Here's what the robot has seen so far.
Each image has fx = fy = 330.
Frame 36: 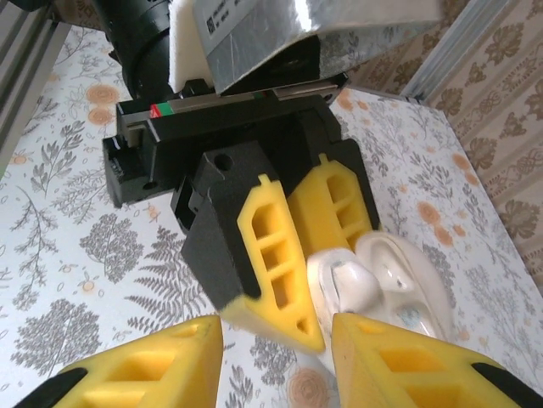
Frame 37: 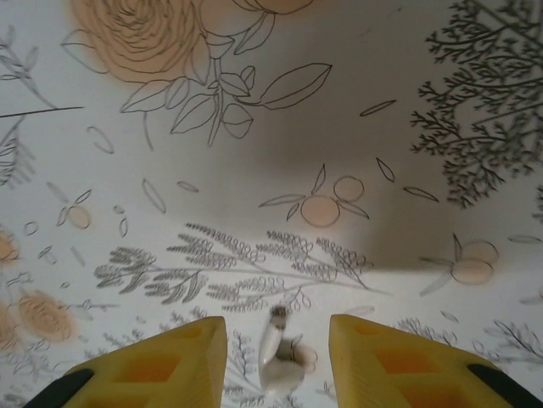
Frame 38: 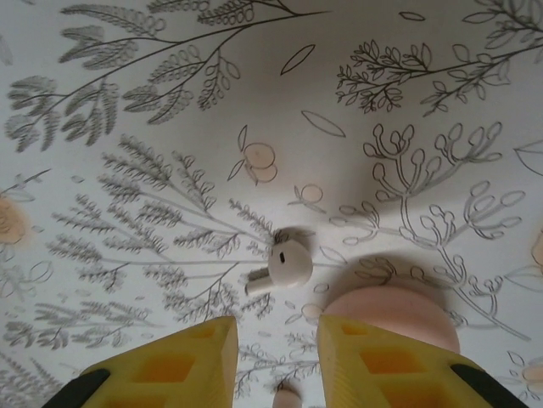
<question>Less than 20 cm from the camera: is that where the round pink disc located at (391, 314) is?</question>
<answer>yep</answer>
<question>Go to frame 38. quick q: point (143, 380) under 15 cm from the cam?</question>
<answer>yep</answer>
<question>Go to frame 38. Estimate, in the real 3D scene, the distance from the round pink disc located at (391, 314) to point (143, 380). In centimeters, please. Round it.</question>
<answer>8 cm</answer>
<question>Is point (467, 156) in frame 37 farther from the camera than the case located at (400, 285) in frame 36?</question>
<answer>nope</answer>
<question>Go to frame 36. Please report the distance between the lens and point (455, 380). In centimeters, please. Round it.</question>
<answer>6 cm</answer>
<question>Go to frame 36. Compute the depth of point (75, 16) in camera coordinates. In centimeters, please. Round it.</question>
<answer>54 cm</answer>
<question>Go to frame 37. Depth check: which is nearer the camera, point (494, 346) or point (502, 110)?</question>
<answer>point (502, 110)</answer>
